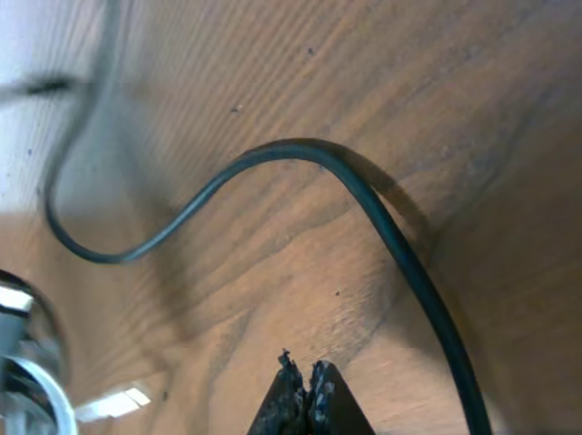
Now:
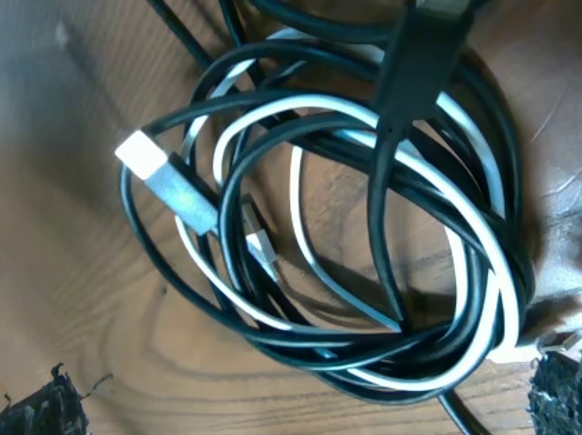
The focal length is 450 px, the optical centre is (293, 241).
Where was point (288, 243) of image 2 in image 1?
hidden
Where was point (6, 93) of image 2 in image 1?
[77, 177]
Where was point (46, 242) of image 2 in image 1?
[79, 318]
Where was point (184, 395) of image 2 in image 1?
out of view
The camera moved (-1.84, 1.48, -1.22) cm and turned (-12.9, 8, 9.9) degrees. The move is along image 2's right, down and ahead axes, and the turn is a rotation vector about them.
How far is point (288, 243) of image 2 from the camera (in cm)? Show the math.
Same point in image 1: hidden, so can't triangulate
Depth: about 17.4 cm
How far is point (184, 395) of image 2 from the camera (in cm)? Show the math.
Same point in image 1: out of view, so can't triangulate
Depth: about 30.3 cm
